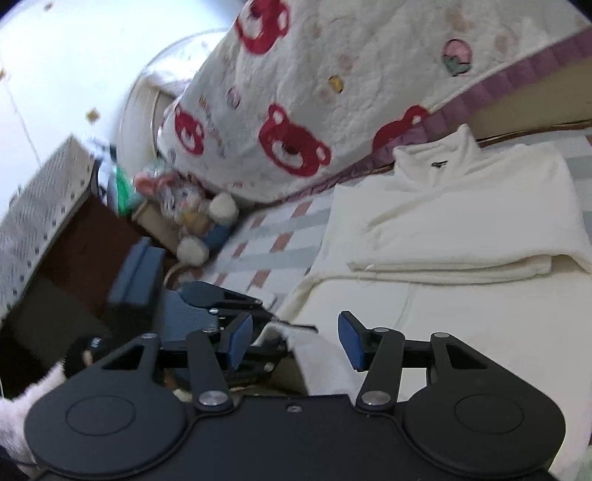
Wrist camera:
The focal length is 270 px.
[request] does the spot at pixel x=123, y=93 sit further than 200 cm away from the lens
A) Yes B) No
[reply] B)
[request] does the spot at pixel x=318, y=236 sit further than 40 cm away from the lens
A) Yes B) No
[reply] A)
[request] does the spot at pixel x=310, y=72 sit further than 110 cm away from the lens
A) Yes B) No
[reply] B)
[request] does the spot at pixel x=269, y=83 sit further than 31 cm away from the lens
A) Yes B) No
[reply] A)
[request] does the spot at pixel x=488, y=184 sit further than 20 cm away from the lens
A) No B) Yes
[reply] B)
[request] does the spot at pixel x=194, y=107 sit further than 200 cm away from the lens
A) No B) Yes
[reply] A)
